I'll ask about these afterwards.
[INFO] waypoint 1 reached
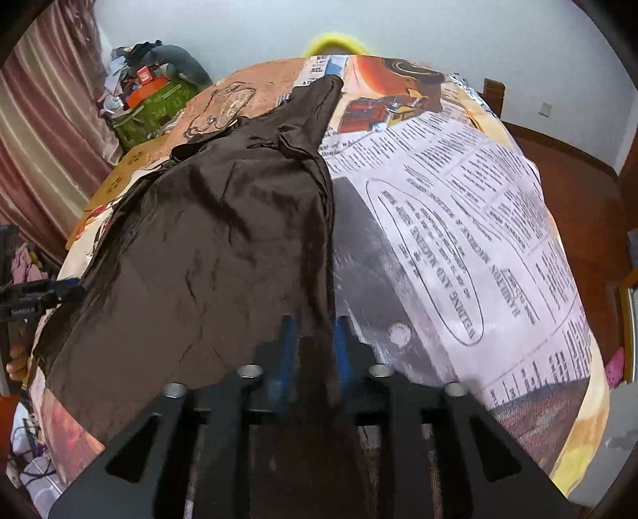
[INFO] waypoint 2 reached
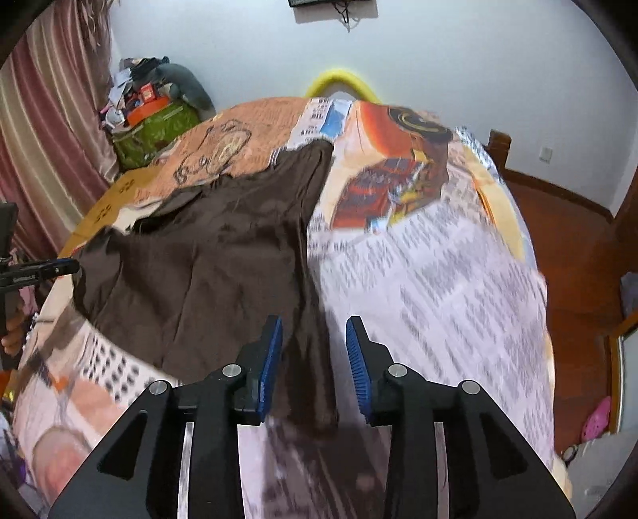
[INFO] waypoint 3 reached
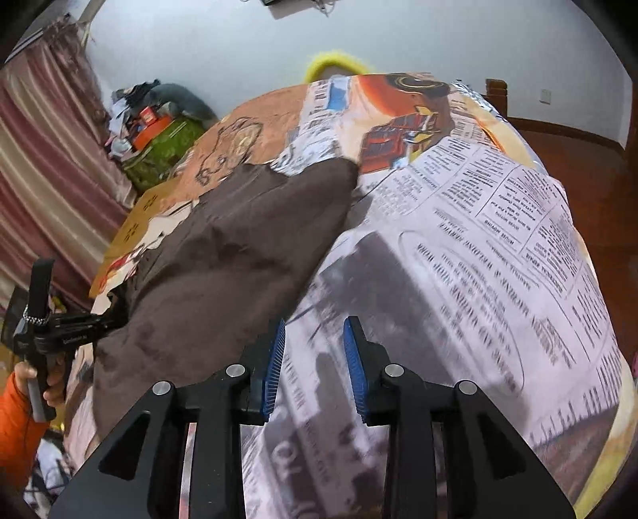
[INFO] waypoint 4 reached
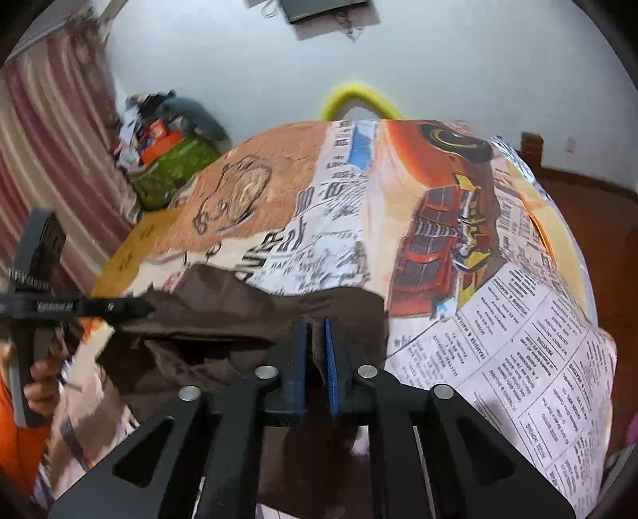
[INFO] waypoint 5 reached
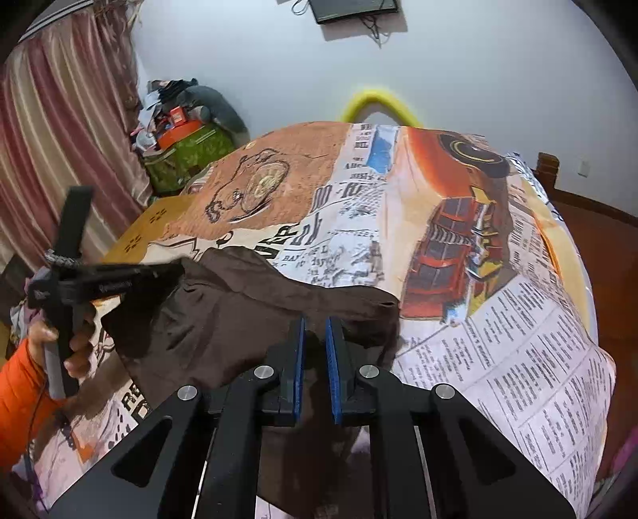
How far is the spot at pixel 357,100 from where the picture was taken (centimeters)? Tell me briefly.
It's about 103.9 centimeters away.

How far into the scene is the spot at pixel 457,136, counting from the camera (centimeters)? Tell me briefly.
I'd say 40.3 centimeters.

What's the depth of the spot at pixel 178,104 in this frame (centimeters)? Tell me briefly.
Depth: 112.0 centimeters.

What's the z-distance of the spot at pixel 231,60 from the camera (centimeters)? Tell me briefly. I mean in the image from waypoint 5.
Looks like 104.8 centimeters.

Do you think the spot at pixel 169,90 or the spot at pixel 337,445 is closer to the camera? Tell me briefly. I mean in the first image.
The spot at pixel 337,445 is closer to the camera.

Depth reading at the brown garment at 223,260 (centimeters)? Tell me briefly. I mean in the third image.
Roughly 20.6 centimeters from the viewpoint.

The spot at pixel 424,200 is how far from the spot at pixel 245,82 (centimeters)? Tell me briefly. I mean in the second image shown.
Estimated: 146.9 centimeters.

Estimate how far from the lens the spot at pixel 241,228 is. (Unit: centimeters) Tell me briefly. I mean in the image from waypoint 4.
42.8 centimeters, roughly.

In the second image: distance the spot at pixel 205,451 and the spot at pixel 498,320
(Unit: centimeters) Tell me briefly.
Around 17.4 centimeters.

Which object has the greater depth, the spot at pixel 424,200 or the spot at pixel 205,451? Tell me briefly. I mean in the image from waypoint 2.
That would be the spot at pixel 424,200.

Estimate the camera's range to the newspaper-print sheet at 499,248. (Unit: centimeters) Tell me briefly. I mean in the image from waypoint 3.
The newspaper-print sheet at 499,248 sits about 12.6 centimeters away.

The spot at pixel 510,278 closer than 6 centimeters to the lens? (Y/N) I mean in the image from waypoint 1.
N

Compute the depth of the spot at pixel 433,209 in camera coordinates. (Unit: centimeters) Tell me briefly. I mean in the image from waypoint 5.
29.8 centimeters from the camera.

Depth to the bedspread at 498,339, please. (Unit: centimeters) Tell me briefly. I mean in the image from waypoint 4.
12.4 centimeters, roughly.

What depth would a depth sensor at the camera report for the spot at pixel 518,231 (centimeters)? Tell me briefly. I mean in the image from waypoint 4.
It's 22.3 centimeters away.

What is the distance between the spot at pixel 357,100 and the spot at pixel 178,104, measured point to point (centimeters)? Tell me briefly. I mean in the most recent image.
~106.4 centimeters

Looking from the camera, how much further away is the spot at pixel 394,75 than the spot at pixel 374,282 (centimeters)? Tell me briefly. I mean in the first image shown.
24.1 centimeters, approximately.

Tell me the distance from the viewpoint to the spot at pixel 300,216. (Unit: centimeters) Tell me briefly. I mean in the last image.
It's roughly 35.4 centimeters from the lens.

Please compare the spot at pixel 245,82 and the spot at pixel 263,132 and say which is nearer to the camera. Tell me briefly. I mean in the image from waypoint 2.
the spot at pixel 263,132

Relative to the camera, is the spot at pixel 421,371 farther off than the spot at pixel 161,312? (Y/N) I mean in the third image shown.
N

